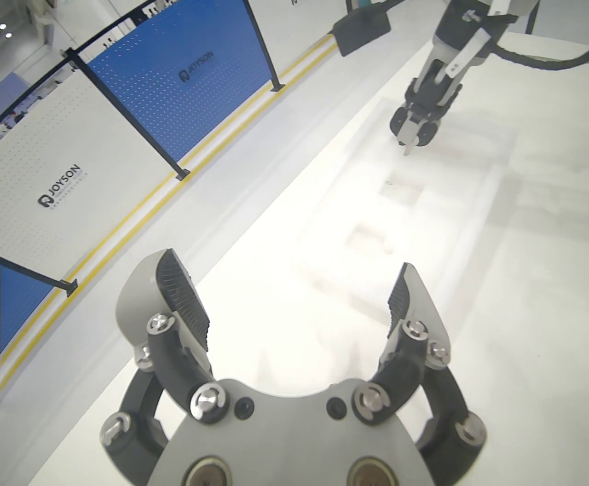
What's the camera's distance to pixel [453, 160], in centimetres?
29.3 cm
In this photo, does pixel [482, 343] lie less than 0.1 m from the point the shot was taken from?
no
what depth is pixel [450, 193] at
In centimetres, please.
27.4 cm
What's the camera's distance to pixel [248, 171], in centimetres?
181.3 cm
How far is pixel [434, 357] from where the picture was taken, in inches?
3.0 in
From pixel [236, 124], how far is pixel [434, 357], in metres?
2.683 m
